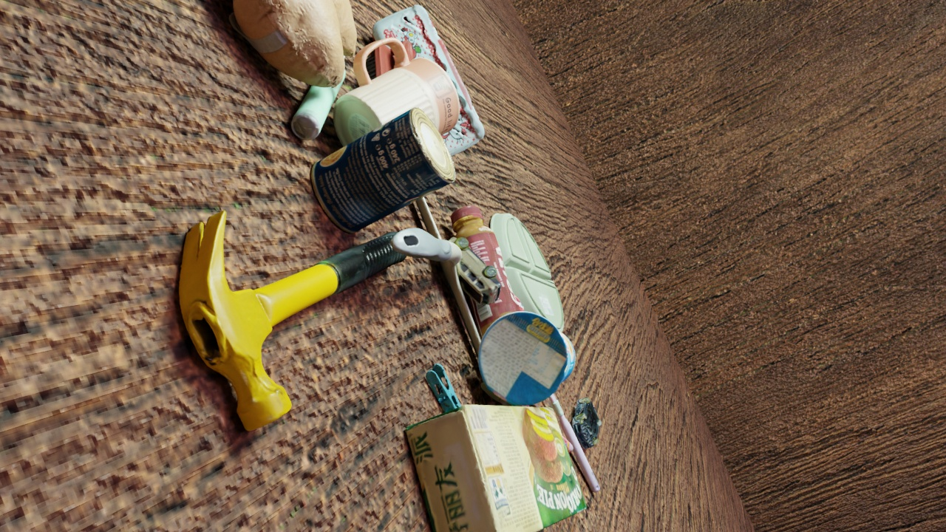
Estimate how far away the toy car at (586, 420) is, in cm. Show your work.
Endpoints: (577, 401), (596, 443)
Real size ~ 7.0 cm
Size in the image = sqrt((596 - 577)**2 + (443 - 401)**2) = 46 px
Focal length ~ 680 px
Depth = focal length * real size / size in the image = 680 * 7.0 / 46 = 103.5 cm
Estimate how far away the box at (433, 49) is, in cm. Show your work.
Endpoints: (387, 16), (460, 152)
Real size ~ 20.8 cm
Size in the image = sqrt((460 - 387)**2 + (152 - 16)**2) = 154 px
Depth = focal length * real size / size in the image = 680 * 20.8 / 154 = 91.8 cm
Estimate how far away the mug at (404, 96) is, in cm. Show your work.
Endpoints: (334, 105), (460, 106)
Real size ~ 12.7 cm
Size in the image = sqrt((460 - 334)**2 + (106 - 105)**2) = 126 px
Depth = focal length * real size / size in the image = 680 * 12.7 / 126 = 68.5 cm
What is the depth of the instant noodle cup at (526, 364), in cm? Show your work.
Endpoints: (477, 358), (574, 358)
Real size ~ 10.8 cm
Size in the image = 574 - 477 = 97 px
Depth = focal length * real size / size in the image = 680 * 10.8 / 97 = 75.7 cm
